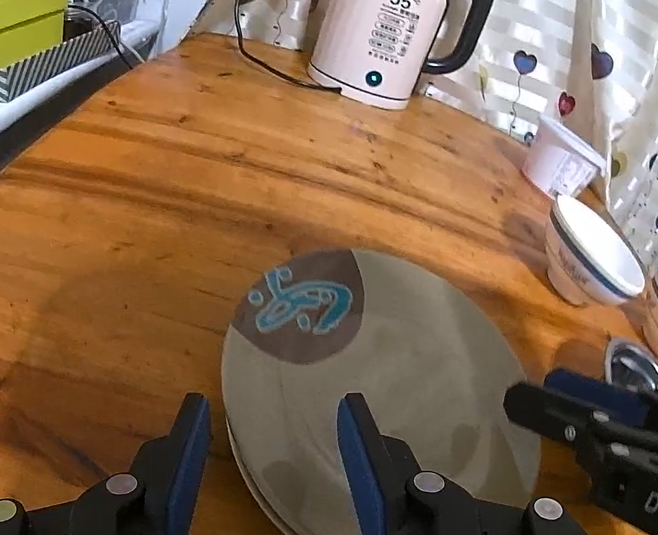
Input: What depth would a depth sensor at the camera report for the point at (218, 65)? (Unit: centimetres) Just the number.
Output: 44.8
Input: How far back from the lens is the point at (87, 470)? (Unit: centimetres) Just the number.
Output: 12.0
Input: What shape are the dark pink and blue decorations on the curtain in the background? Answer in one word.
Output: Heart
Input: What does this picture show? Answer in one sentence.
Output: It shows black and blue gripper fingers over stacked plates on a wooden table, with a kettle, a tub and bowls around them.
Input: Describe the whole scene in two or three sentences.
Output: Stacked grey-beige plates with a brown patch and a blue design at the edge sit on a wooden table, with black and blue gripper fingers in the foreground. A pale pink electric kettle with a black handle stands at the back, and a white tub, a bowl and a shiny metal item are on the right. Behind them hangs a light curtain with a heart pattern, and a green box is at the upper left.
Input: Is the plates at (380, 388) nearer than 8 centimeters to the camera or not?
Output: no
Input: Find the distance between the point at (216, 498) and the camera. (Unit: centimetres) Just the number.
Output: 13.1
